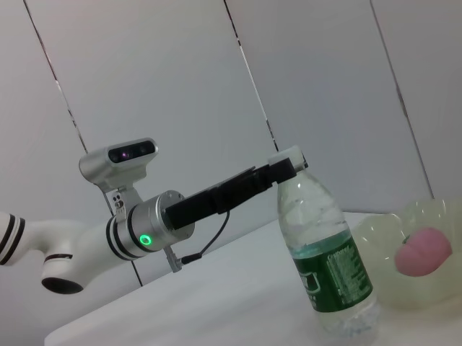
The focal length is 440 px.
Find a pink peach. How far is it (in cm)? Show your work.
Location: (422, 253)
Edges: (402, 273), (443, 232)
Span in the image = sqrt((443 - 402)^2 + (273 - 232)^2) = 58 px
Physical span: about 6.6 cm
Distance from the camera = focal length * physical span / span in the image = 440 * 6.6 / 58 = 50.1 cm
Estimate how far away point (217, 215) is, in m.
0.97
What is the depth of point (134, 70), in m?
0.92
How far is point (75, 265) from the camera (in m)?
0.53
